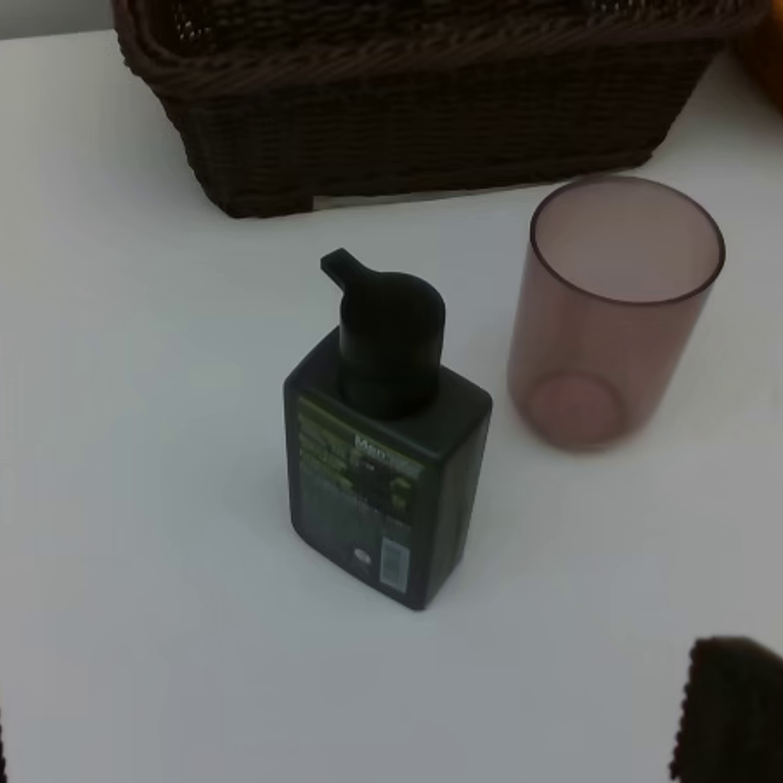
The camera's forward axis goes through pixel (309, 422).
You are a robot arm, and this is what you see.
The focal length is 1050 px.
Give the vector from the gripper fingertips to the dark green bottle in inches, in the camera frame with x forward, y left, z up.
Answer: (8.0, -0.8, 0.8)
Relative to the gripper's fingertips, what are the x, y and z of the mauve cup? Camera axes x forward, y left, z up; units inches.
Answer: (9.4, -4.0, 2.6)
